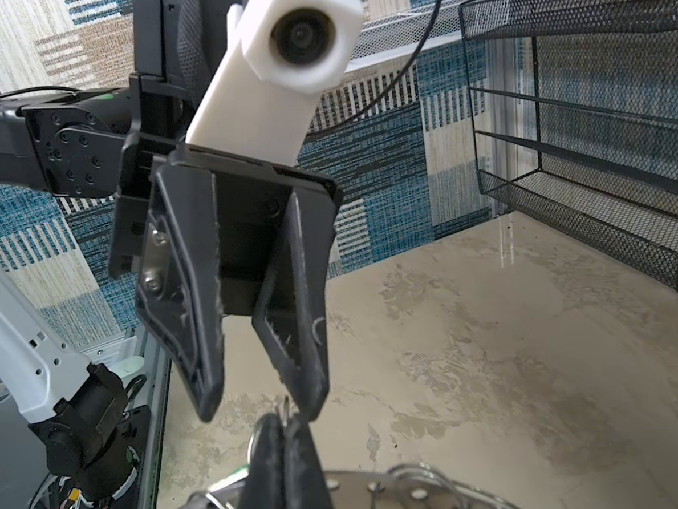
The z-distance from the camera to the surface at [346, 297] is 690mm.
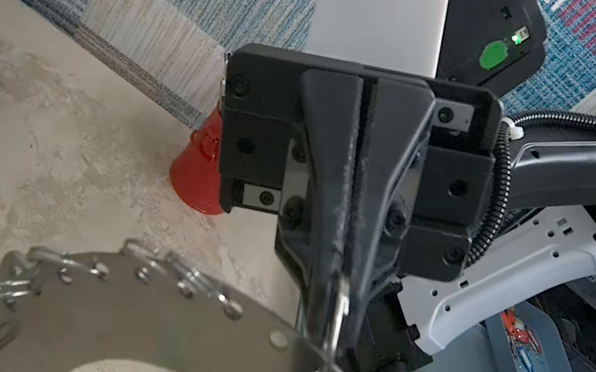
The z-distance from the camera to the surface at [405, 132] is 133mm.
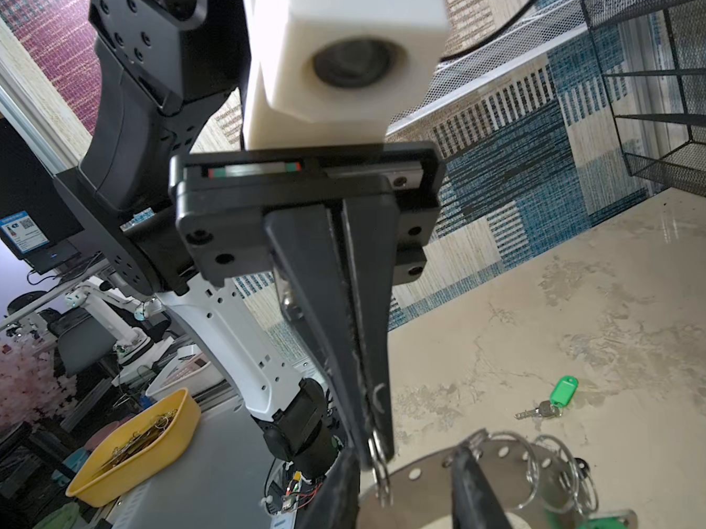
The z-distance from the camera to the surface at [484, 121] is 654mm.
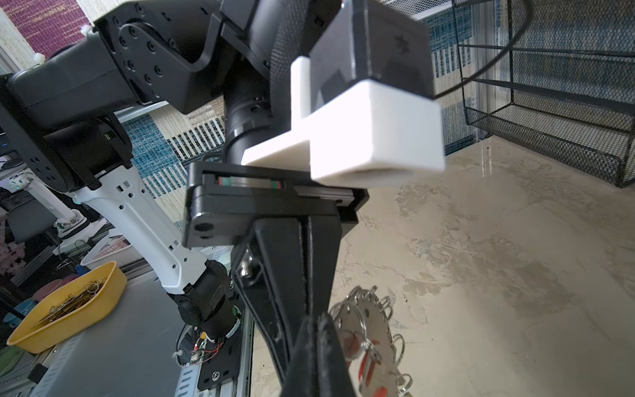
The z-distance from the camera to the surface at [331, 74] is 71mm.
